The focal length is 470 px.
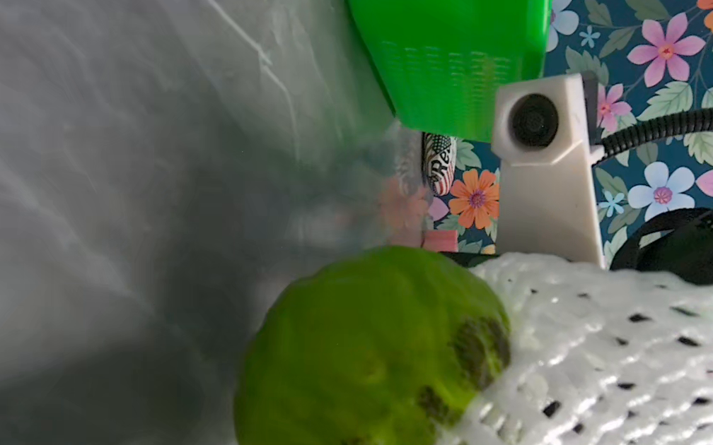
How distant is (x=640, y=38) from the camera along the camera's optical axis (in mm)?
742

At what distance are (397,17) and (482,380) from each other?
20.9cm

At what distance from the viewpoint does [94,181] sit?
9.2 centimetres

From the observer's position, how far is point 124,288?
9.8cm

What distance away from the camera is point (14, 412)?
0.074 meters

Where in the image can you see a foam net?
[569, 434]

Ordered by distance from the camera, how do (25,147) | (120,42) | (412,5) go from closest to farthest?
(25,147) → (120,42) → (412,5)

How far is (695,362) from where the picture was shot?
0.097 m

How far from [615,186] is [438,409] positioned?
2.504 ft

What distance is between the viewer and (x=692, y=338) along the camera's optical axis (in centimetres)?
10.1

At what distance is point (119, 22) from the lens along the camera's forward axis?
103 millimetres

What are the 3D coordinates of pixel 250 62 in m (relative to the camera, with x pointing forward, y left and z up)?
(0.159, 0.032, 0.045)

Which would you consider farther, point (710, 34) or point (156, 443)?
point (710, 34)

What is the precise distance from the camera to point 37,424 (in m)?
0.077

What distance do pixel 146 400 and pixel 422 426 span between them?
0.061 meters

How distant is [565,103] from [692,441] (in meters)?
0.128

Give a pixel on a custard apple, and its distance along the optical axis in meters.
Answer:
(357, 391), 0.089 meters

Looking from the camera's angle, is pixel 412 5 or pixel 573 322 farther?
pixel 412 5

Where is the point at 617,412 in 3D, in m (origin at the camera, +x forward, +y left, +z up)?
(0.094, -0.056, -0.038)
